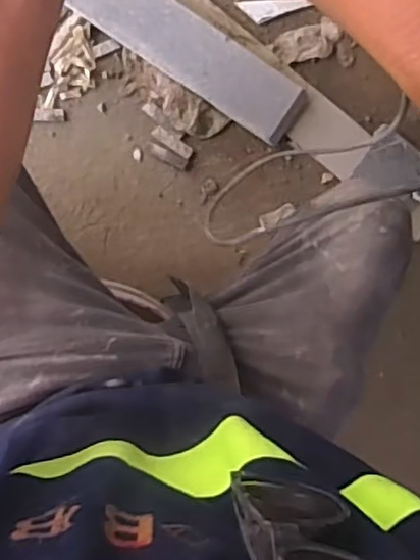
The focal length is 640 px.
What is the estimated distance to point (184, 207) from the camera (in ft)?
3.419

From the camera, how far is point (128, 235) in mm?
1029

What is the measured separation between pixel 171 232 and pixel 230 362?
479 millimetres

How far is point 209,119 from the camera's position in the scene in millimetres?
1021

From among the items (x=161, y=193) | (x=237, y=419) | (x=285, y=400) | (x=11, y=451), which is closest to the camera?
(x=237, y=419)

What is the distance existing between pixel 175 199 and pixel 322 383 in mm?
499

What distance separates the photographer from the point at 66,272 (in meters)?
0.570

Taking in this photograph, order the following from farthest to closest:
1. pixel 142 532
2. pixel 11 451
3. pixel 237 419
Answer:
1. pixel 11 451
2. pixel 237 419
3. pixel 142 532

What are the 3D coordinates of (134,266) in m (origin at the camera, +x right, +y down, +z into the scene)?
(-0.124, -0.023, 1.034)

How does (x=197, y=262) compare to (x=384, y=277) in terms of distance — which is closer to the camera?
(x=384, y=277)

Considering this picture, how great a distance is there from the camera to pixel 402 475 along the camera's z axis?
1.093 meters

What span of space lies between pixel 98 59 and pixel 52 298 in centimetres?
58.4

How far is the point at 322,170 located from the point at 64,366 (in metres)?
0.659

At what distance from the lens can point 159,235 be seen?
103.9 cm

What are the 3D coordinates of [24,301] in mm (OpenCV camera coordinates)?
(-155, 17, 533)

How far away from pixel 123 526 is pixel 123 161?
0.807 metres

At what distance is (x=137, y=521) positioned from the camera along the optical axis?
286 millimetres

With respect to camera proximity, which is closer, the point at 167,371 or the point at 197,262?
the point at 167,371

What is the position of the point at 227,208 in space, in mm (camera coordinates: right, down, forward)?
(28, -117, 1035)

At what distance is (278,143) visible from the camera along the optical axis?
3.423ft

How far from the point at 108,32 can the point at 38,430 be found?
0.723 metres

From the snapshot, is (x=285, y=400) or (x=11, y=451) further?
(x=285, y=400)

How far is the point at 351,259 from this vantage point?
66.5 cm
